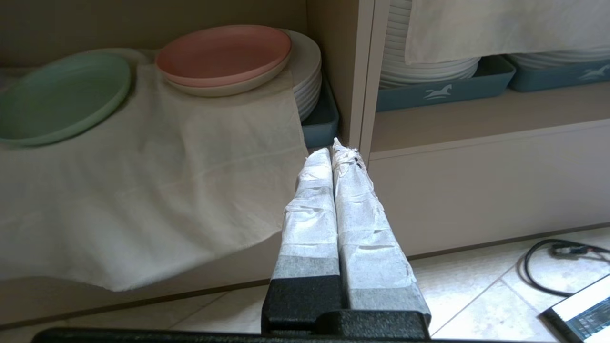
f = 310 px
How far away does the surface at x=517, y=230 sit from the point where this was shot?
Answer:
26.0 inches
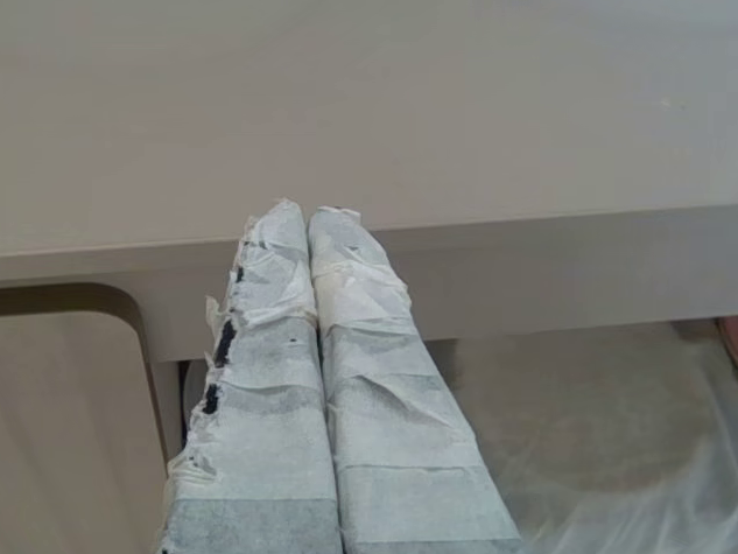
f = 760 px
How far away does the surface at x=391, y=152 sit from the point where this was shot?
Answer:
12.9 inches
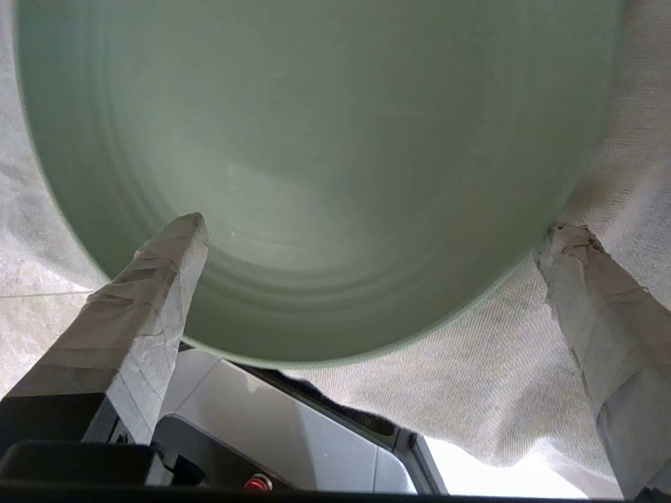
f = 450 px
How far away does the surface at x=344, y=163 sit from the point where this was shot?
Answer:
6.4 inches
